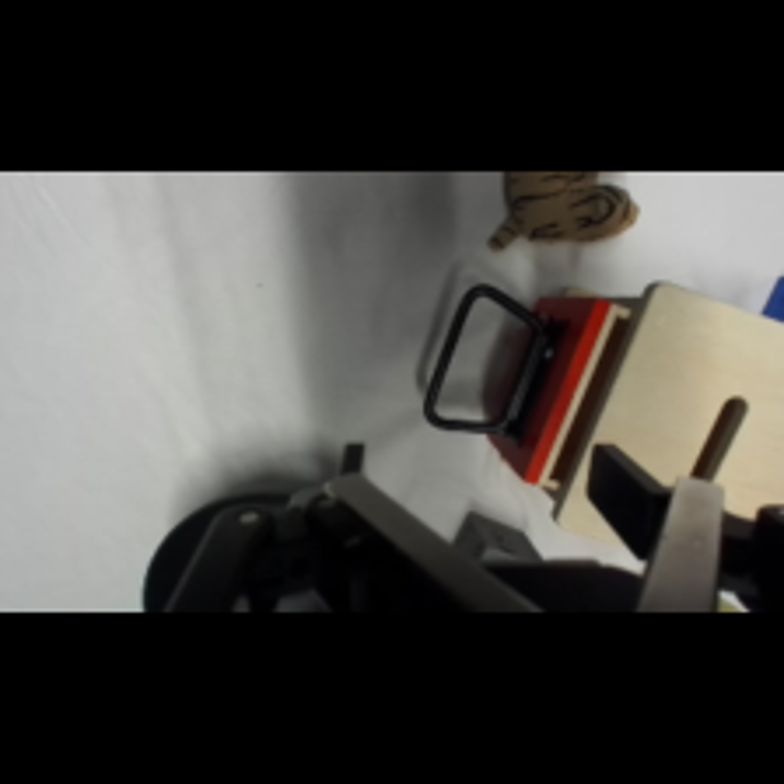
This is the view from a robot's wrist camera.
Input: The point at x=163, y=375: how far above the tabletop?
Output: 0.0 centimetres.
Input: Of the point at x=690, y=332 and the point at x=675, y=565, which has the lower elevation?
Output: The point at x=690, y=332.
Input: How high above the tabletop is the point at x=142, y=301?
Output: 0.0 centimetres.
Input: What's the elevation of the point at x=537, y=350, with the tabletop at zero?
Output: 6.0 centimetres.
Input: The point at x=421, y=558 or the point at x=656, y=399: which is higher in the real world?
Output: The point at x=421, y=558.
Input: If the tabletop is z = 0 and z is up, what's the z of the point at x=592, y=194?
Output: 7.4 centimetres.
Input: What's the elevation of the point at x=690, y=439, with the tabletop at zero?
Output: 10.9 centimetres.
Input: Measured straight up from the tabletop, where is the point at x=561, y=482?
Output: 9.8 centimetres.
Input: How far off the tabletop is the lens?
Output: 33.4 centimetres.
